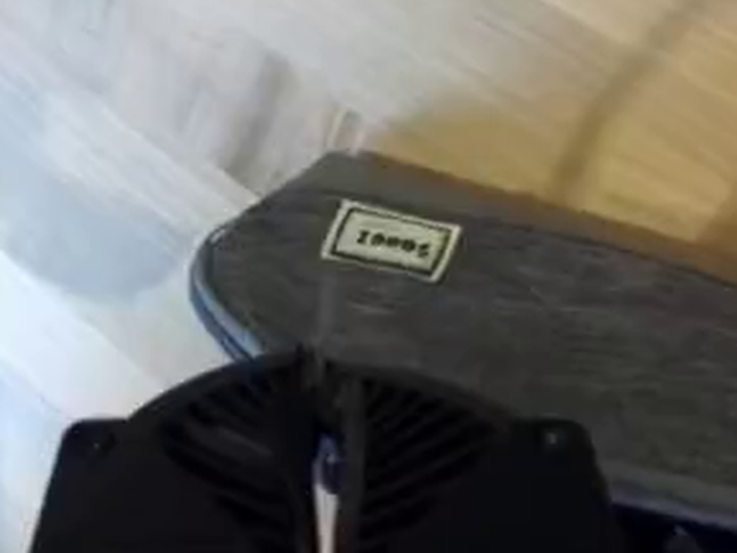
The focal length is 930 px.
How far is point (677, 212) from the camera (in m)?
0.272
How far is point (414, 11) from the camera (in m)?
0.295
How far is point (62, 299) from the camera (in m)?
0.389
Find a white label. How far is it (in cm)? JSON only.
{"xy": [388, 240], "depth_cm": 25.7}
